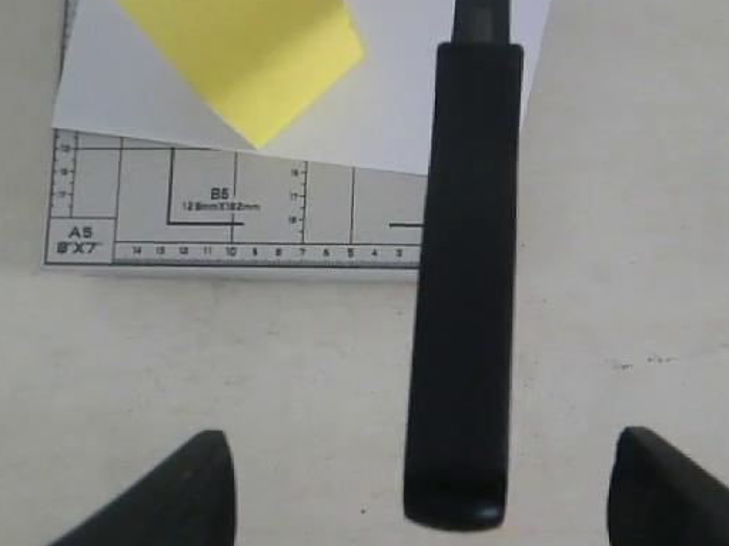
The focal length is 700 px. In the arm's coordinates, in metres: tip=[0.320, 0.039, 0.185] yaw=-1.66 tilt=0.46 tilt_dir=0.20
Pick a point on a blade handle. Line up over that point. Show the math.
Blade handle: at (458, 438)
Where the gripper would land: (423, 474)
Error right in the image ≈ 0.006 m
Error up in the image ≈ 0.006 m
Image right, in the arm's axes = (cos(yaw), sin(yaw)) = (cos(-1.66), sin(-1.66)) = (-0.089, -0.996)
Image up, in the arm's axes = (-sin(yaw), cos(yaw)) = (0.996, -0.089)
Move = error right × image right + error up × image up = 0.006 × (-0.089, -0.996) + 0.006 × (0.996, -0.089) = (0.005, -0.007) m
Target = tip + move = (0.320, 0.039) + (0.005, -0.007) = (0.325, 0.032) m
Distance to move = √(0.005² + (-0.007)²) = 0.009 m
Lined up before the move (within 0.02 m)? 0.009 < 0.02, so yes
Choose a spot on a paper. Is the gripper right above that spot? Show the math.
Paper: at (121, 89)
Where the gripper would land: (423, 474)
Error right in the image ≈ -0.155 m
Error up in the image ≈ 0.131 m
Image right, in the arm's axes = (cos(yaw), sin(yaw)) = (cos(-1.66), sin(-1.66)) = (-0.089, -0.996)
Image up, in the arm's axes = (-sin(yaw), cos(yaw)) = (0.996, -0.089)
Move = error right × image right + error up × image up = -0.155 × (-0.089, -0.996) + 0.131 × (0.996, -0.089) = (0.144, 0.143) m
Target = tip + move = (0.320, 0.039) + (0.144, 0.143) = (0.464, 0.182) m
Distance to move = √(0.144² + 0.143²) = 0.203 m
Lined up (within 0.02 m)? 0.203 ≥ 0.02, so no
